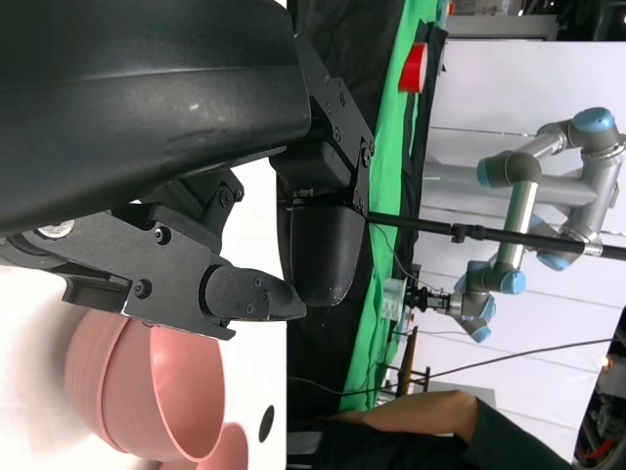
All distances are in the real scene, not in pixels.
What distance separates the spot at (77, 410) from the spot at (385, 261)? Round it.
Roughly 0.82 meters.
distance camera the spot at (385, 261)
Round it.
Roughly 0.98 meters.
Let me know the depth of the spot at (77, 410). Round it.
Roughly 0.23 meters.
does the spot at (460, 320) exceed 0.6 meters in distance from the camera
Yes.
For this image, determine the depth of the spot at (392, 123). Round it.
Roughly 0.80 meters.
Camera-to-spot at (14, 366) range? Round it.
Roughly 0.22 meters.
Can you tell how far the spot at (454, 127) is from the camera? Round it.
Roughly 1.78 meters.
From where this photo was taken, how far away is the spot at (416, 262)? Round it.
Roughly 2.05 meters.
